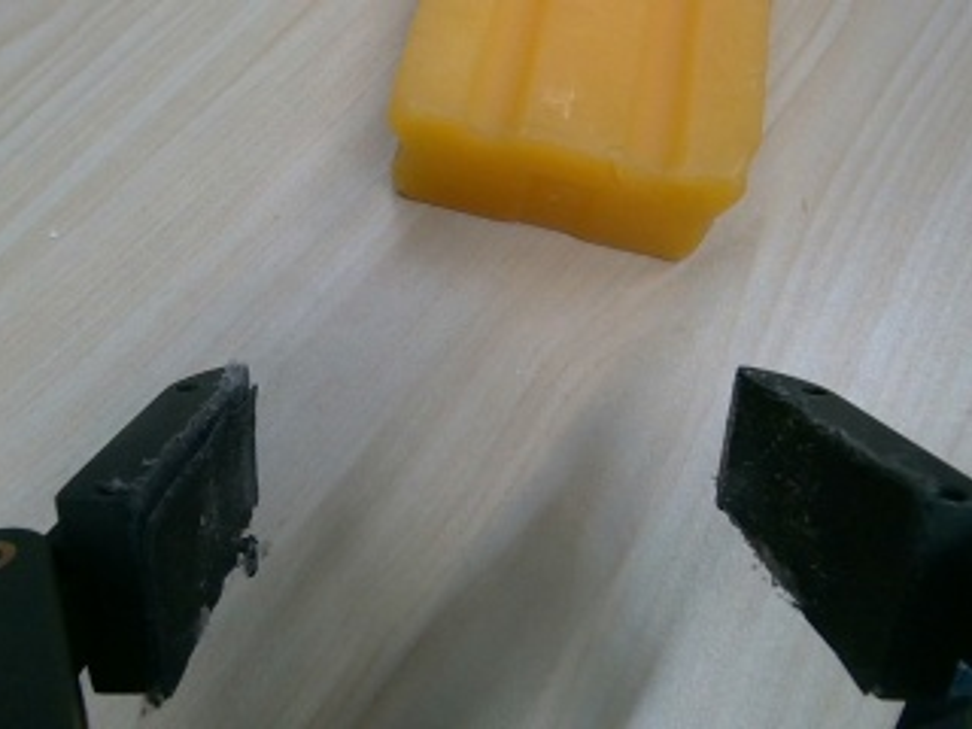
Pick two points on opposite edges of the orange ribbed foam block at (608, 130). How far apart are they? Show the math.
True size ≈ 7.1 cm
Opposite edges: (393, 130), (763, 130)
Size in pixels = 763 − 393 = 370 px
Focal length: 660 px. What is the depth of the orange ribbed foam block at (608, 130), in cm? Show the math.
Depth = focal length × true size / size in pixels = 660 × 7.1 / 370 = 12.7 cm
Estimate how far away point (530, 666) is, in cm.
12.3
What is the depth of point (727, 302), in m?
0.147
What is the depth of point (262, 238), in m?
0.149
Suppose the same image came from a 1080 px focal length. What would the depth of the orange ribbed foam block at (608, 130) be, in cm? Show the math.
Depth = focal length × true size / size in pixels = 1080 × 7.1 / 370 = 20.7 cm
